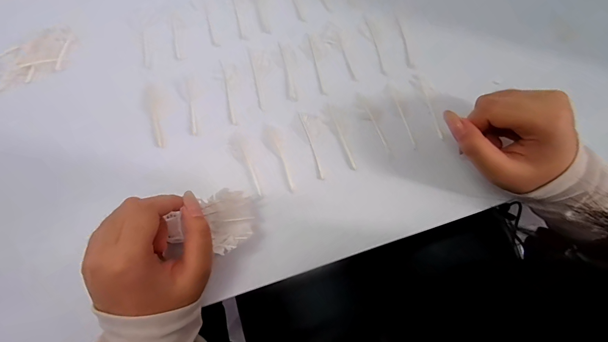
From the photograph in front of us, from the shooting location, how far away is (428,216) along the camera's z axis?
290 millimetres

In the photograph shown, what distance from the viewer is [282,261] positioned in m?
0.28

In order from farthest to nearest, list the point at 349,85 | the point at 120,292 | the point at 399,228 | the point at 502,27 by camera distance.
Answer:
the point at 502,27
the point at 349,85
the point at 399,228
the point at 120,292

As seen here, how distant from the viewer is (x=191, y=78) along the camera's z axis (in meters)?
0.32

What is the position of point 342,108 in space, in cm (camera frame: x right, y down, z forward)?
(3.8, -6.2, 31.2)

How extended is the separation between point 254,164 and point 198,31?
0.519 feet

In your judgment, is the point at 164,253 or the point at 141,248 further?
the point at 164,253

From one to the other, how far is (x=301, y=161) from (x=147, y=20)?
0.23 metres

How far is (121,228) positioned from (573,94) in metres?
0.50

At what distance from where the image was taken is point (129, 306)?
21.7 centimetres

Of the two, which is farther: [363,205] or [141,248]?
[363,205]

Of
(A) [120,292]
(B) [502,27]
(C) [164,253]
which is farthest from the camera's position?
(B) [502,27]

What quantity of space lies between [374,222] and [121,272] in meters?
0.20

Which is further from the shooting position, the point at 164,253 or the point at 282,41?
the point at 282,41

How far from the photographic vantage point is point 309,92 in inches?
12.45

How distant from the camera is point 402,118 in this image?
30.8 cm

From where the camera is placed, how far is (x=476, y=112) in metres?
0.24

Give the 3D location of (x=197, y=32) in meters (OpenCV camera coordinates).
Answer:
(-0.113, -0.146, 0.332)

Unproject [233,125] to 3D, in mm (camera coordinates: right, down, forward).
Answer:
(-69, -45, 310)

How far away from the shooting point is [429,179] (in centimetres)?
29.4

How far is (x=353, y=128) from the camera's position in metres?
0.30

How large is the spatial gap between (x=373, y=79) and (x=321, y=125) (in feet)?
0.24

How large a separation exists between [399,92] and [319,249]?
17.3cm
